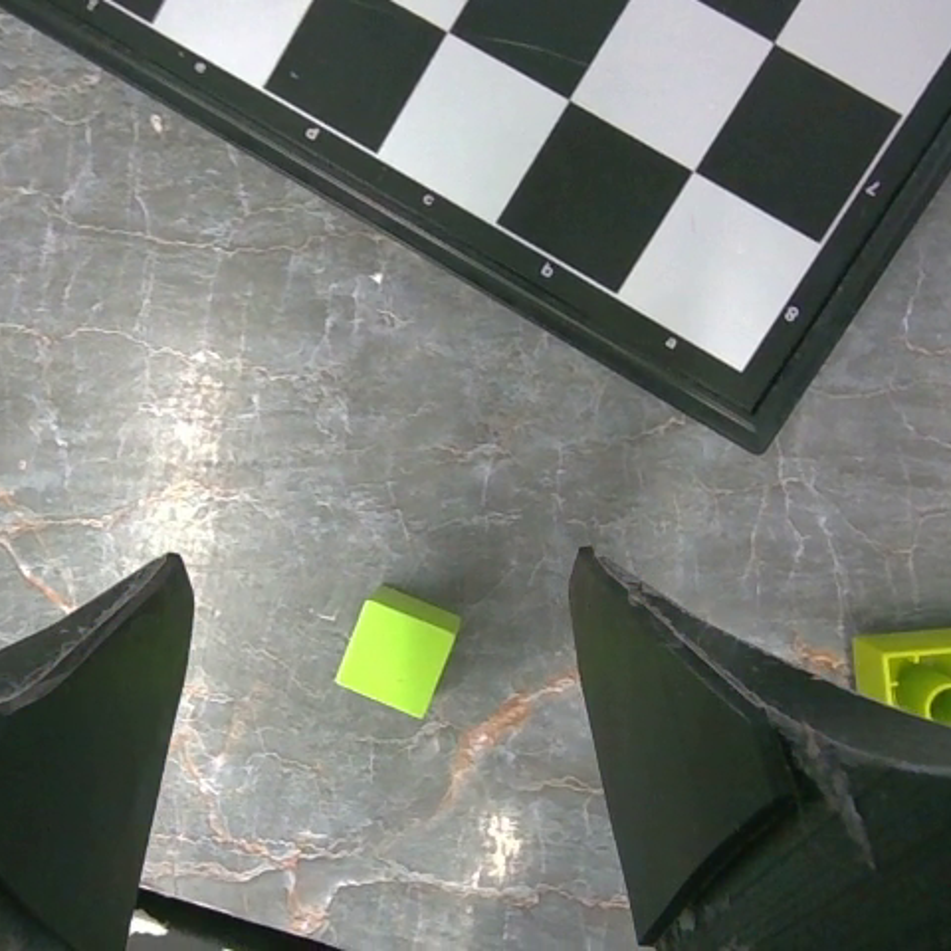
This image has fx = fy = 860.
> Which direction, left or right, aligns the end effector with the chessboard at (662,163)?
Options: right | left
right
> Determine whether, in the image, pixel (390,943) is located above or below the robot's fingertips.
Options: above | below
below
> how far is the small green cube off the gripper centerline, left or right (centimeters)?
Right 0.3 cm
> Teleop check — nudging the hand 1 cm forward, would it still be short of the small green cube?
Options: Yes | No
Yes
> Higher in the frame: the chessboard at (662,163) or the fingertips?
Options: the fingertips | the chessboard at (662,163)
the chessboard at (662,163)
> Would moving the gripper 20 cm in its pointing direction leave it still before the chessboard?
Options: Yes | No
No
